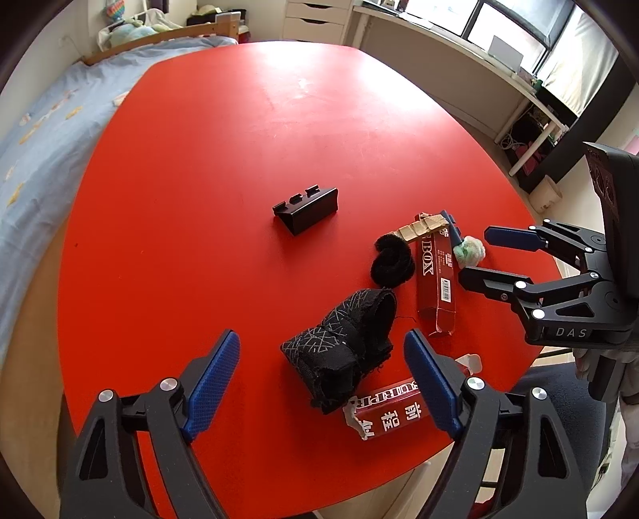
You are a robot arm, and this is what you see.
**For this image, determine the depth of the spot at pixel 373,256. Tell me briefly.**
Roughly 16.4 cm.

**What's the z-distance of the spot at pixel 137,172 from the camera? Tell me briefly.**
Looks like 16.1 cm.

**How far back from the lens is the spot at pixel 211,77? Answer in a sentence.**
The depth is 25.6 cm.

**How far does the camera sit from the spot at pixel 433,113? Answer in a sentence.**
Its depth is about 30.7 cm.

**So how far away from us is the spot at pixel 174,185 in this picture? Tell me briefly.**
16.1 cm, roughly.

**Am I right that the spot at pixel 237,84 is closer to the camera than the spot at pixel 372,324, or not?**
no

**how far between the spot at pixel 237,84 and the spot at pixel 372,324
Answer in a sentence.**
That's roughly 34.1 cm.

